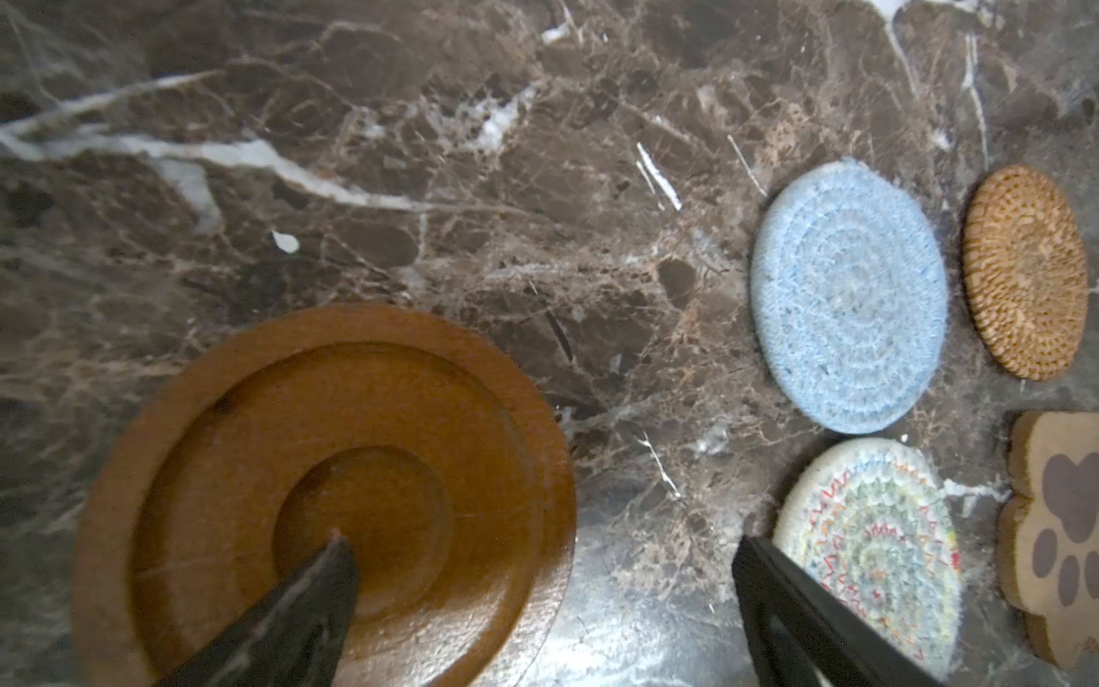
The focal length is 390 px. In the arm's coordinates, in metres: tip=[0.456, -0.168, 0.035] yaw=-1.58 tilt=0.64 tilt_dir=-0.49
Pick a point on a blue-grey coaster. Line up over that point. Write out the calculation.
Blue-grey coaster: at (849, 277)
Spot straight below the gripper: (533, 544)
Gap right in the picture ≈ 0.136 m
Gap up in the picture ≈ 0.079 m
Picture right, in the arm's axes = (cos(yaw), sin(yaw)) = (cos(-1.58), sin(-1.58)) = (-0.009, -1.000)
Picture up, in the arm's axes = (-sin(yaw), cos(yaw)) = (1.000, -0.009)
Move = gap right * picture right + gap up * picture up = 0.136 * (-0.009, -1.000) + 0.079 * (1.000, -0.009) = (0.078, -0.137) m
Target = tip + move = (0.456, -0.168) + (0.078, -0.137) = (0.534, -0.305) m
Distance to move = sqrt(0.078^2 + (-0.137)^2) = 0.158 m
Lined up to begin with (within 0.02 m)? 0.158 >= 0.02, so no
